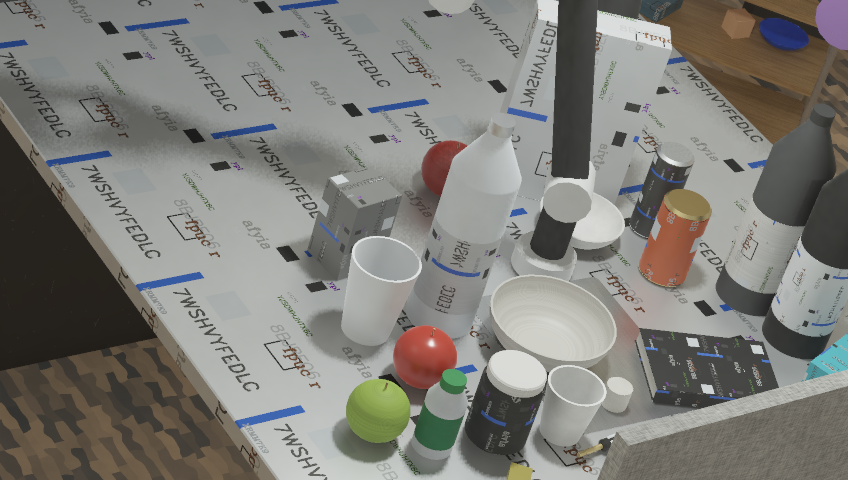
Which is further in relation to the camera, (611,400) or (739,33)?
(739,33)

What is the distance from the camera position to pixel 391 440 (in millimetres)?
2970

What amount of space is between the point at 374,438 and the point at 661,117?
0.946m

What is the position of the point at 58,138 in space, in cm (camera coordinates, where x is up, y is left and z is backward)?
(13.3, 47.7, -329.3)

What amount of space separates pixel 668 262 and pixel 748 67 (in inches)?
67.10

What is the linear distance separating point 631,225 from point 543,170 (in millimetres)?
145

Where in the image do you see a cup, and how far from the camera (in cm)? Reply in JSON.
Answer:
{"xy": [570, 404], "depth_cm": 300.7}

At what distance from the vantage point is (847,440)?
8.368 feet

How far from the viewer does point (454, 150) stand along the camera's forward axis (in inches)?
132.57

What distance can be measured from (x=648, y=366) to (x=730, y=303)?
22.0 centimetres

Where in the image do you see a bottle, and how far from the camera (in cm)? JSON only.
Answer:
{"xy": [778, 214], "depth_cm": 327.1}

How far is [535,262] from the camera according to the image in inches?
129.21

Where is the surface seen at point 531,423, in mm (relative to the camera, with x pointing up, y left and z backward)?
(-219, -128, -3004)

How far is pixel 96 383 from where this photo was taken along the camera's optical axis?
4.027 meters

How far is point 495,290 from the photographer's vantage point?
10.440 ft

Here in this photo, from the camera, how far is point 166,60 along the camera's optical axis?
11.466ft

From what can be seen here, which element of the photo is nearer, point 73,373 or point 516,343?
point 516,343

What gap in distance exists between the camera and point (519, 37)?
377.4 cm
